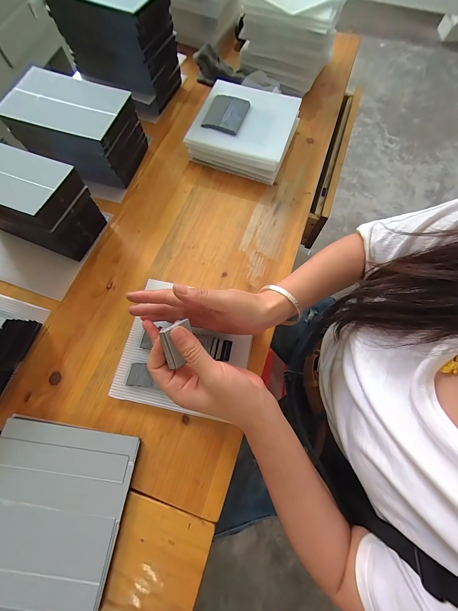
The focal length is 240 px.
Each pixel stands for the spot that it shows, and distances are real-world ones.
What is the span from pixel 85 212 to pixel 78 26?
12.68 inches

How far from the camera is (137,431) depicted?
302 millimetres

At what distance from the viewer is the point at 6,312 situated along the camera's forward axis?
13.48 inches

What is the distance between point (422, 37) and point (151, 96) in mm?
2024

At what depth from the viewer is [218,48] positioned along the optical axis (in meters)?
0.543

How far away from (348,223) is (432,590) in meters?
1.336

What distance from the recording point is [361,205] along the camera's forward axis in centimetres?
130.8

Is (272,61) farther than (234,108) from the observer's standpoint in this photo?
Yes

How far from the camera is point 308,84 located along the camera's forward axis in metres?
0.480

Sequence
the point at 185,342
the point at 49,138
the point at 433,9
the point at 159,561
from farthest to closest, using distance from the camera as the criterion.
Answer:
1. the point at 433,9
2. the point at 49,138
3. the point at 159,561
4. the point at 185,342

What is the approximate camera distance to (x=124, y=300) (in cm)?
35.4

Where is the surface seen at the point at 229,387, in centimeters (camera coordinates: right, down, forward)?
(0.0, 7.2, 21.9)

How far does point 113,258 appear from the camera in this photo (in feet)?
1.236

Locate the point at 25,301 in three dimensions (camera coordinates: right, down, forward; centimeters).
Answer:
(-29.0, -0.7, 34.9)

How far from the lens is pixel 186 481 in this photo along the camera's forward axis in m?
0.285

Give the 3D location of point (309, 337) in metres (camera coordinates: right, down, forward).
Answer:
(0.169, 0.065, 0.511)

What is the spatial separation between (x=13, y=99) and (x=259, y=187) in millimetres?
379

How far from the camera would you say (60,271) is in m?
0.365

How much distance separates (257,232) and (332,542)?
1.300 ft

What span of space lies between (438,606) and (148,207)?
0.540 m

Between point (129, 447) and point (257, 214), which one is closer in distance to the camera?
point (129, 447)

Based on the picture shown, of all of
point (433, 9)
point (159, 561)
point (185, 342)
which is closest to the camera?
point (185, 342)

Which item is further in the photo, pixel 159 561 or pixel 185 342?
pixel 159 561
